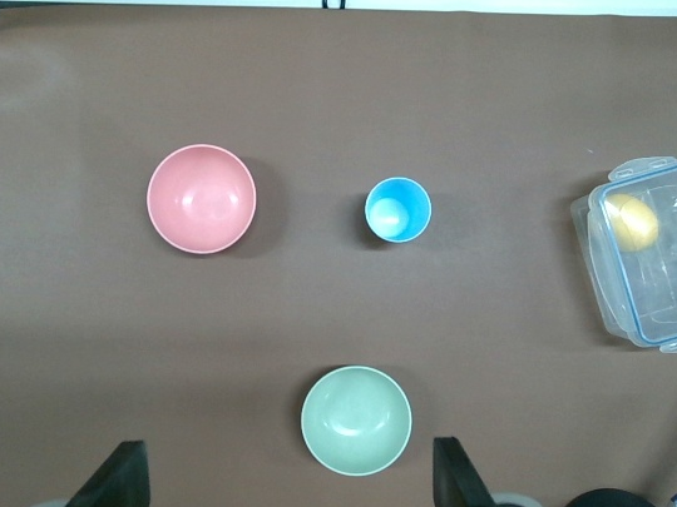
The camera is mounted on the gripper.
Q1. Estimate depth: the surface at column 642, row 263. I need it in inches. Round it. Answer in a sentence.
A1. The camera is separated from the surface at column 642, row 263 by 24 in.

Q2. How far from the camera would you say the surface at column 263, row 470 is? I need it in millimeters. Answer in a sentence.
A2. From the lens, the surface at column 263, row 470 is about 623 mm away.

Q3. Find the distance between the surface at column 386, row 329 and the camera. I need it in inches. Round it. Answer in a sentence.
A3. Measured from the camera, the surface at column 386, row 329 is 25 in away.

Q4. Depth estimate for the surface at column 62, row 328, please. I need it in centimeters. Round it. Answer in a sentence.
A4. The distance from the camera to the surface at column 62, row 328 is 63 cm.

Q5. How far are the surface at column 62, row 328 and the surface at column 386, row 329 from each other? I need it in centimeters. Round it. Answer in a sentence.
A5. The surface at column 386, row 329 lies at a distance from the surface at column 62, row 328 of about 43 cm.

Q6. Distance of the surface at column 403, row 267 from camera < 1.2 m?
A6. yep

